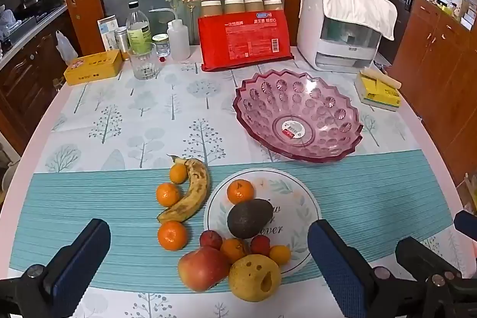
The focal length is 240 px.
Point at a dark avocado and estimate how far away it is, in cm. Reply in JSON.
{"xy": [251, 215], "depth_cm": 33.0}
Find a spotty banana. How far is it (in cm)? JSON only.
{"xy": [187, 206], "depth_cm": 36.6}
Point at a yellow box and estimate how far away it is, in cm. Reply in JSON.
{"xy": [104, 65], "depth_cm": 63.2}
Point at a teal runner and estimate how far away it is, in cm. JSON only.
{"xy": [377, 200], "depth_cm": 38.0}
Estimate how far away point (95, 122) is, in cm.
53.8
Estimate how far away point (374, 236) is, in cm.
33.5
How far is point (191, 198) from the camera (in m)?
0.37
